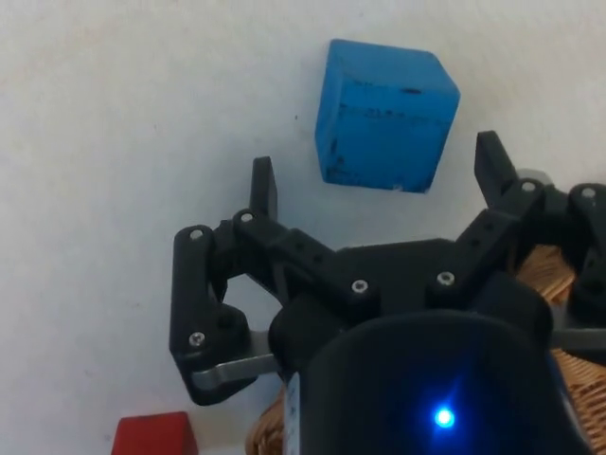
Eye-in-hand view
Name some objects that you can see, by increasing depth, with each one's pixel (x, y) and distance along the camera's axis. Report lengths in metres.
1. blue cube: [386, 114]; 0.237 m
2. brown wicker basket: [544, 270]; 0.301 m
3. red block: [168, 433]; 0.404 m

